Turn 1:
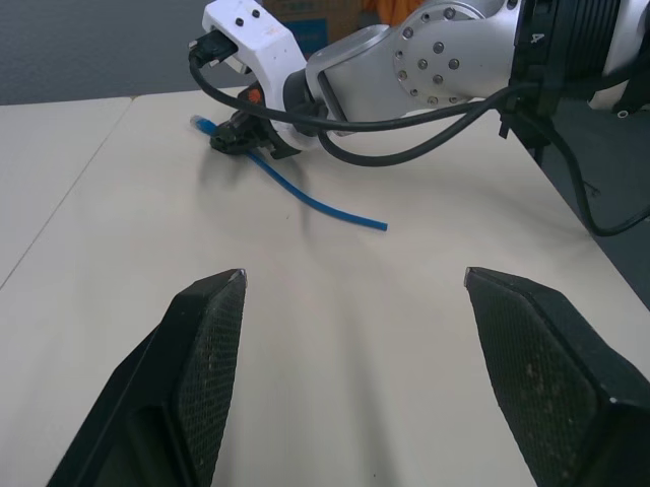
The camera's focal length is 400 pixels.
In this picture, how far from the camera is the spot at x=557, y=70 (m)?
0.199 m
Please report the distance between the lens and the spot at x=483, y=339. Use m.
0.094 m
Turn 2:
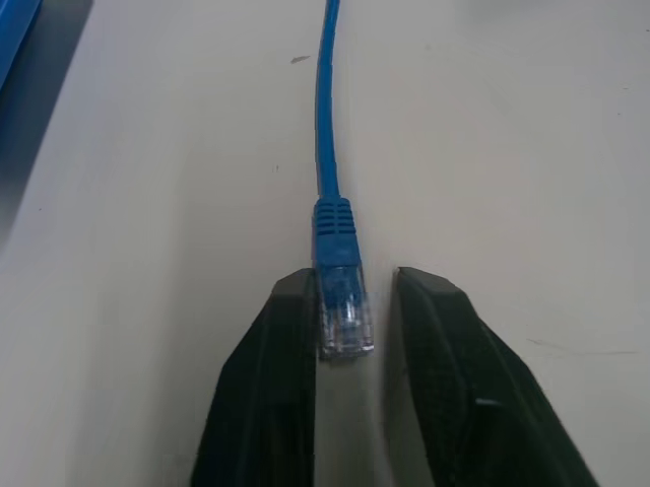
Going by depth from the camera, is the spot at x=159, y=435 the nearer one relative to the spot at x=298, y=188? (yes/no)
Yes
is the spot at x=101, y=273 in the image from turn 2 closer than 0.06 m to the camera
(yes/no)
No
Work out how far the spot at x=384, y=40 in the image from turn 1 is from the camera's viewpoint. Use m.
0.230 m
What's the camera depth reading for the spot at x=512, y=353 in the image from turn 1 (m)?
0.079 m
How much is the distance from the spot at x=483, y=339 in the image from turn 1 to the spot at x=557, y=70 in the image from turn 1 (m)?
0.172 m
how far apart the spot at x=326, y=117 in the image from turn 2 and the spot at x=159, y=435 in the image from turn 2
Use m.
0.098 m
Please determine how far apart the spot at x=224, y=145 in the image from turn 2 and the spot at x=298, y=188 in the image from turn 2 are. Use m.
0.030 m
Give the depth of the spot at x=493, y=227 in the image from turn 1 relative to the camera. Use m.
0.287 m
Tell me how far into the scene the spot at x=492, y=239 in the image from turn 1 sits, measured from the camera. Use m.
0.279 m
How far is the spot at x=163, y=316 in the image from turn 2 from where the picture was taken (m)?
0.103 m
